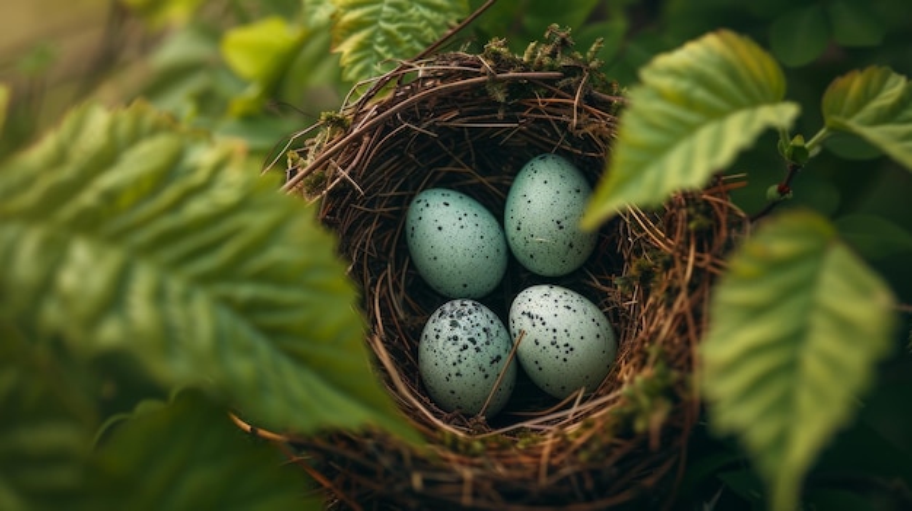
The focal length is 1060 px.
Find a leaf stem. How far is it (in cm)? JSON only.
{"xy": [780, 189], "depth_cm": 22.3}
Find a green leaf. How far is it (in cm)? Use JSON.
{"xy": [691, 120], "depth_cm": 18.7}
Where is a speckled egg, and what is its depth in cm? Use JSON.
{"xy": [548, 216], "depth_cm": 25.6}
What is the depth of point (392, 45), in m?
0.242
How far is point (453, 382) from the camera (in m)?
0.245
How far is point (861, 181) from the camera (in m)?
0.284
